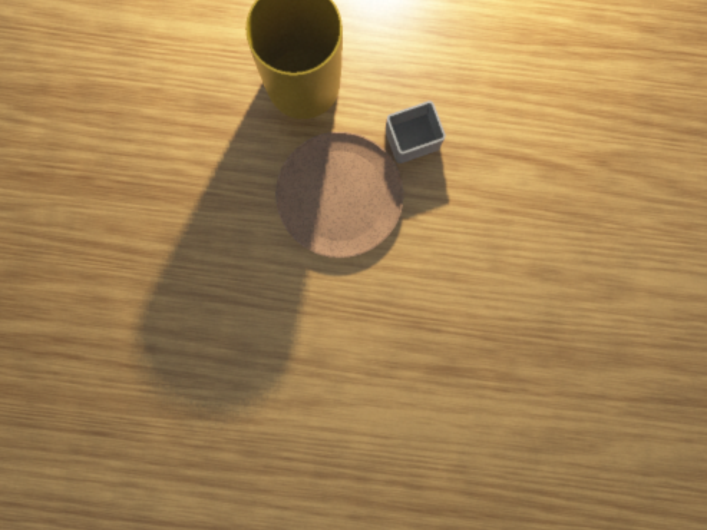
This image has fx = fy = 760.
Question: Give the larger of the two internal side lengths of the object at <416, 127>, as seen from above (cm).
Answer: 7cm

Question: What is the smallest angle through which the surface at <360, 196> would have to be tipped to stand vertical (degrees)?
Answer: 90°

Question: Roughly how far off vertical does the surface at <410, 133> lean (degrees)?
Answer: 90°

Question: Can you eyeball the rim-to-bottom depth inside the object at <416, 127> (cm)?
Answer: 6cm

